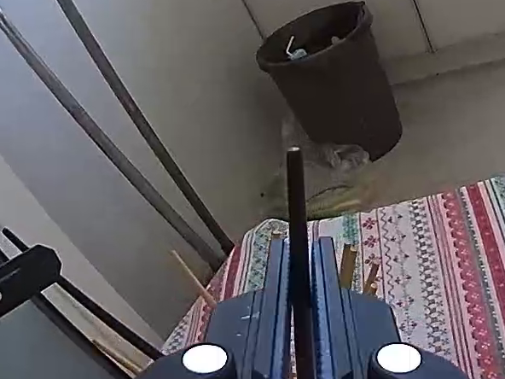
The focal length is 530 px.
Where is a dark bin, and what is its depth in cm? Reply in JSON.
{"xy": [336, 90], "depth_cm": 104.2}
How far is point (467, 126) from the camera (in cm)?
111.3
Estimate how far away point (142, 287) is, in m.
0.789
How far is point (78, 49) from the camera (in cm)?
77.9
